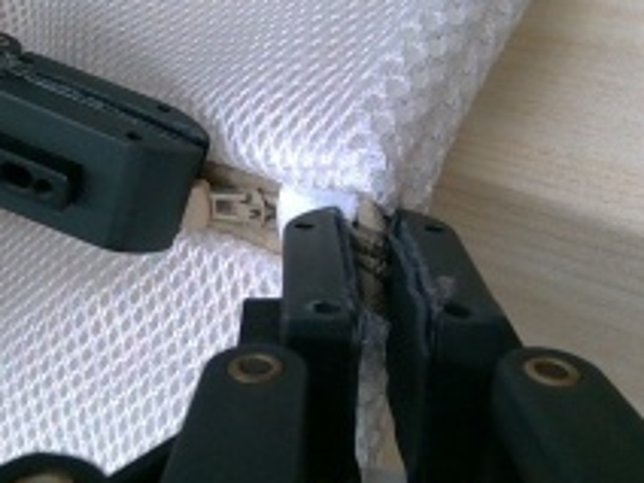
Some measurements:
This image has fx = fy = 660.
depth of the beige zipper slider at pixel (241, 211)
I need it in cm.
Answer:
13.7 cm, roughly.
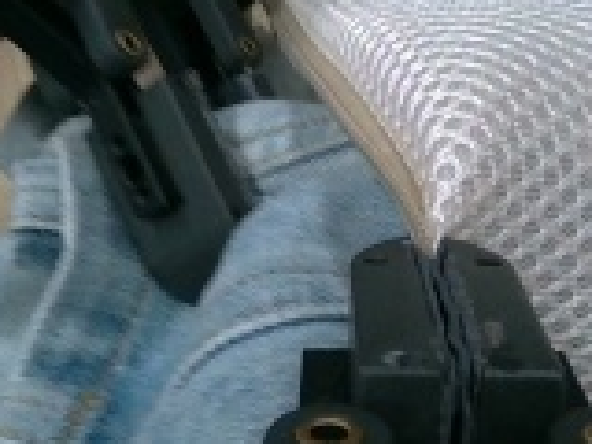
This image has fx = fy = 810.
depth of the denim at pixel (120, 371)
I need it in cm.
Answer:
15.3 cm, roughly.
